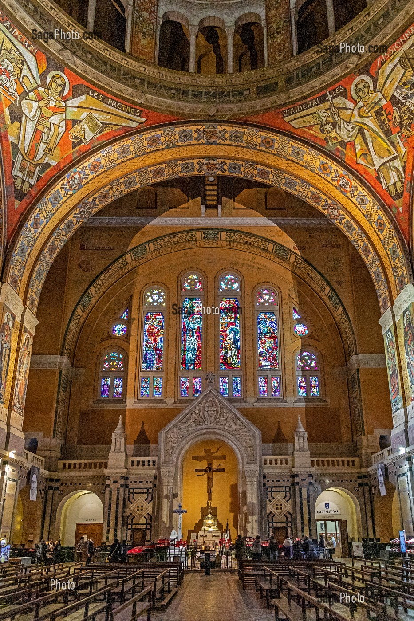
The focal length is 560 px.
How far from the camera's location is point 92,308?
25.9 m

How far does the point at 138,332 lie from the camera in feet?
85.3

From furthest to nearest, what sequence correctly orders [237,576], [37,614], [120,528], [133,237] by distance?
[133,237]
[120,528]
[237,576]
[37,614]

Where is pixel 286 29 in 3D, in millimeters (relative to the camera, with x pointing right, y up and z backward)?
(2737, 9634, -19094)

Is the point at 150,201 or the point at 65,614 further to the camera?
the point at 150,201

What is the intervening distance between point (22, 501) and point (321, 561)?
12.5m

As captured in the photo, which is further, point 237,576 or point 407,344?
point 407,344

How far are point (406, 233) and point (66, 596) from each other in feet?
45.6

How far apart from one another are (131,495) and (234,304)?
9.87 meters

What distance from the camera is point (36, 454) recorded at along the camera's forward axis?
2111cm

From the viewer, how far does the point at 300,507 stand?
2169 centimetres

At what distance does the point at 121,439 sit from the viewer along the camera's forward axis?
22.6m

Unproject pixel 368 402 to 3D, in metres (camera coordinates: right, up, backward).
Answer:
(6.64, -3.79, -22.83)

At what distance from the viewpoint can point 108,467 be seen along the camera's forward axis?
22.3 metres

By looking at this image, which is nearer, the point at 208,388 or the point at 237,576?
the point at 237,576

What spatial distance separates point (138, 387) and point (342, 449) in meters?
9.34

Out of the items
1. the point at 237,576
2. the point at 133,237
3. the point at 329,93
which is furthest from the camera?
the point at 133,237

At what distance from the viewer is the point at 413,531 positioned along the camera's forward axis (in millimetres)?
16578

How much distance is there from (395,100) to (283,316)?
11900 millimetres

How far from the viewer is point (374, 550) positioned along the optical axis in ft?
67.5

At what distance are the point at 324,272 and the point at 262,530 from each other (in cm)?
1125

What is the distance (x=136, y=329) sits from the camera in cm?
2605

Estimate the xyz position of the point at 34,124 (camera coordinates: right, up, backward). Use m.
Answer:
(-5.31, 5.71, -17.12)
